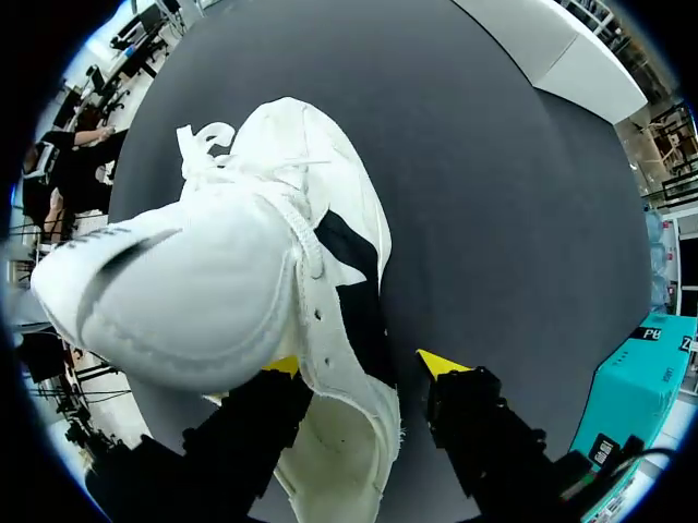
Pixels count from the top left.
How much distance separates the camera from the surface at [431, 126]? 179 millimeters.
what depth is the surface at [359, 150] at 178 millimeters.
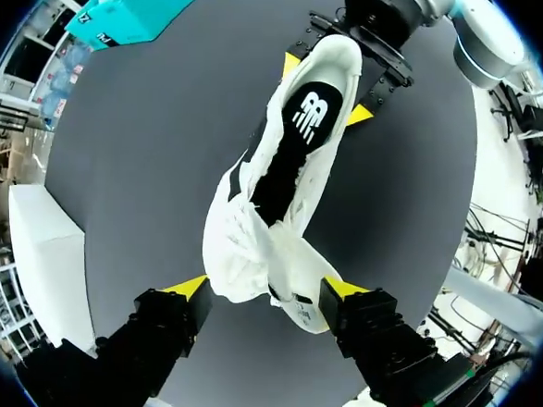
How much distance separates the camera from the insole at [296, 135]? 196 millimeters.
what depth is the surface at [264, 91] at 234 millimeters.
